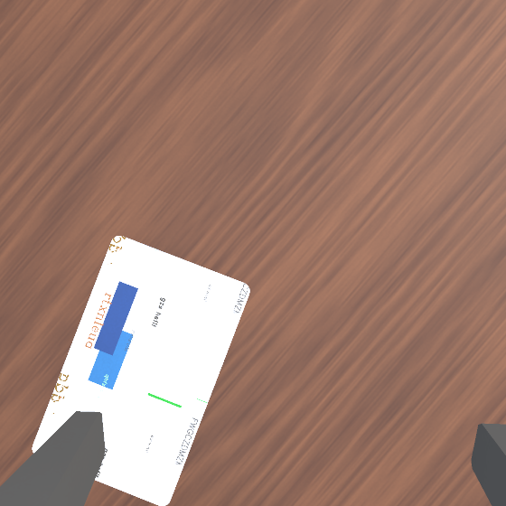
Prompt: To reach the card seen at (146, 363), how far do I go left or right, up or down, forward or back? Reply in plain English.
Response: 0.050 m left, 0.003 m up and 0.034 m forward in the gripper frame.

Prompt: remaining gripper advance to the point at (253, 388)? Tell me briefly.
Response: The point at (253, 388): 0.032 m.

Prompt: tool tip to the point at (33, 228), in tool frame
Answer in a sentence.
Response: The fingertips need to go 0.092 m left, 0.049 m up and 0.051 m forward.

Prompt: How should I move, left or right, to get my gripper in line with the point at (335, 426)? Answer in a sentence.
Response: I'm going with right.

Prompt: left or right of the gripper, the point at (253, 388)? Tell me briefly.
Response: Left, no doubt.

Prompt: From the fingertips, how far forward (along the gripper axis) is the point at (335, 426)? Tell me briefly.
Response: 0.028 m.

